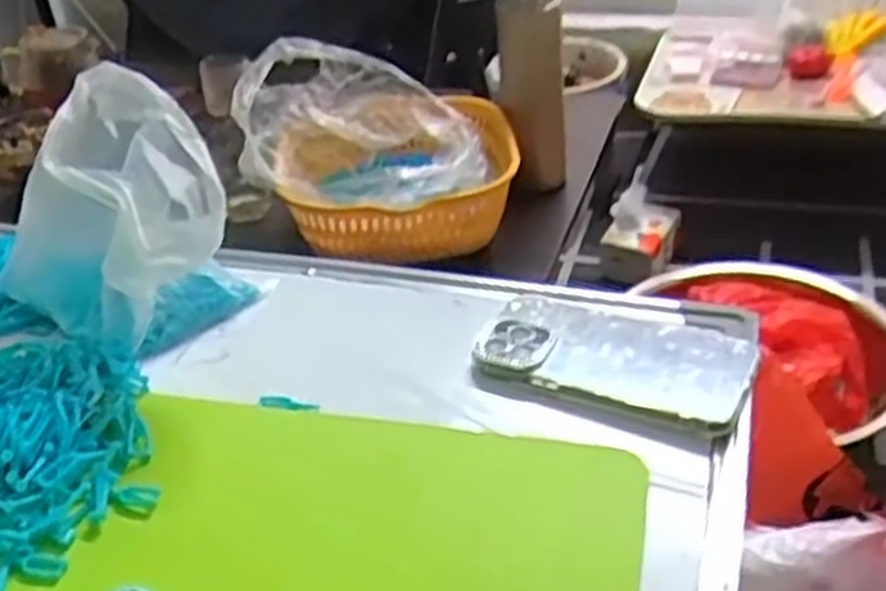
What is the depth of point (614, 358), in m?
0.611
